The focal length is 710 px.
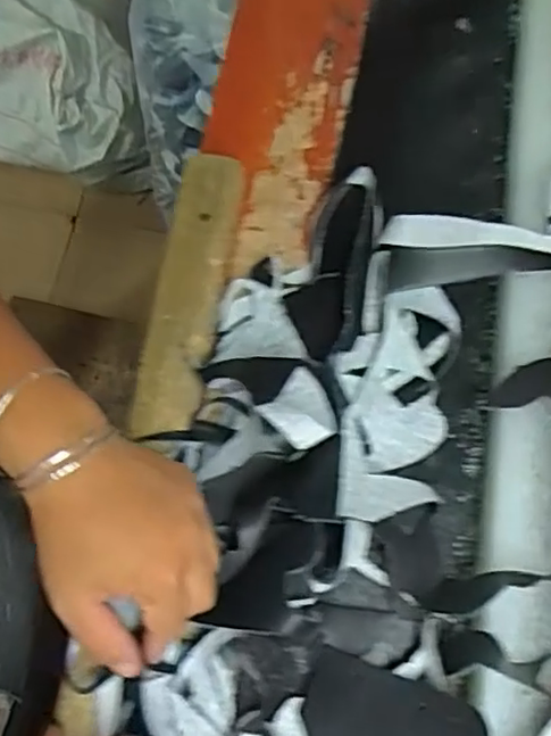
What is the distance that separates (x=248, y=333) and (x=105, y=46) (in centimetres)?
111.3

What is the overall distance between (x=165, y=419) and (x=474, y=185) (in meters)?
0.328

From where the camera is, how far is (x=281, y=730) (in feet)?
1.364

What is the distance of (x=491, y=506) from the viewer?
457 millimetres

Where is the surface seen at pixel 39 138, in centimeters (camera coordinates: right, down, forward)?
(-47.4, -46.0, 140.9)

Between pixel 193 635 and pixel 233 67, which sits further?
pixel 233 67

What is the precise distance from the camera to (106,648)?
364mm

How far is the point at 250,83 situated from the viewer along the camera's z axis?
0.576m

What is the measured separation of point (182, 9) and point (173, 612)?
0.733 m

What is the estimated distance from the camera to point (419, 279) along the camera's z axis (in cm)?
50.3

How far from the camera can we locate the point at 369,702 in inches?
16.67

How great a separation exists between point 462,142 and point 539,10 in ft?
0.440

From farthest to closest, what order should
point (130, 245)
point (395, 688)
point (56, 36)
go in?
point (130, 245) → point (56, 36) → point (395, 688)

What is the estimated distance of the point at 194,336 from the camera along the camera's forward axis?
1.496 feet

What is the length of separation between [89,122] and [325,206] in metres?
1.011

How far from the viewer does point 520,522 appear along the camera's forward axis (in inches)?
17.58

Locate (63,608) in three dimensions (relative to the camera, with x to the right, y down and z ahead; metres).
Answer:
(-0.105, 0.119, 0.353)

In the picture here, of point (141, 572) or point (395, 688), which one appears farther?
point (395, 688)

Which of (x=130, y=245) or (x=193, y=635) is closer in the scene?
(x=193, y=635)

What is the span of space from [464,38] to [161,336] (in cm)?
39.3

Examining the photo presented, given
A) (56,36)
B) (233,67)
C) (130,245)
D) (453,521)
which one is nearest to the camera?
(453,521)

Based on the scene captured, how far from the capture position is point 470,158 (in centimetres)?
58.5

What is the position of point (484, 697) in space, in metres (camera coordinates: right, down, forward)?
(0.118, 0.186, 0.409)
